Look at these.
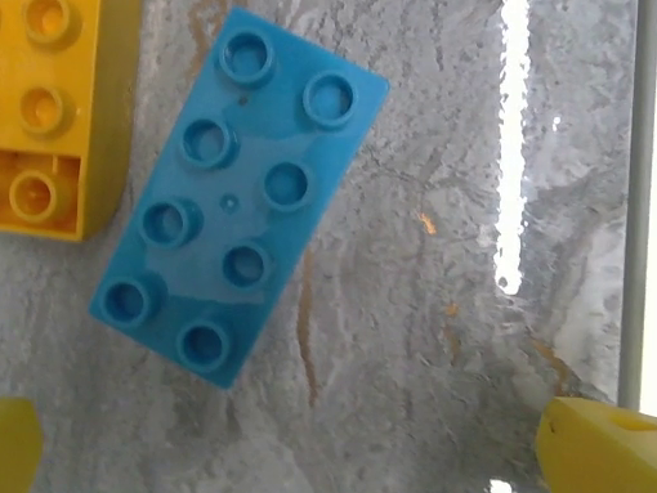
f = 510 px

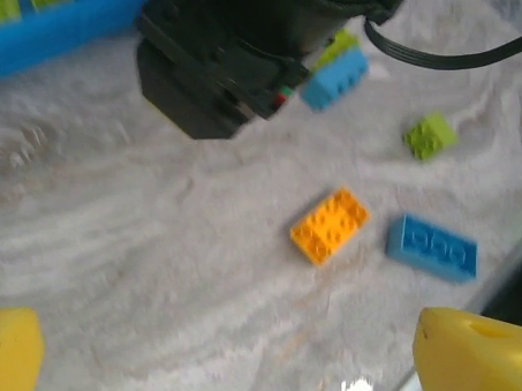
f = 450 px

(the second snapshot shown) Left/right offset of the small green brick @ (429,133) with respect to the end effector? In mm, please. 174 to the right
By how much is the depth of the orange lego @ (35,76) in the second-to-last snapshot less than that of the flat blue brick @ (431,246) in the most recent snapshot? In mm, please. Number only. 246
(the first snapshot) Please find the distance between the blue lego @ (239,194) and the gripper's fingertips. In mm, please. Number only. 44
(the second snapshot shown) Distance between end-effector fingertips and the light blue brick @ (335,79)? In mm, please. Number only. 326
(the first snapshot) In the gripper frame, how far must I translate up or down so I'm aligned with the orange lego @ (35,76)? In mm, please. 58 up
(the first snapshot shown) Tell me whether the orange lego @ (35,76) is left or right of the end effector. left
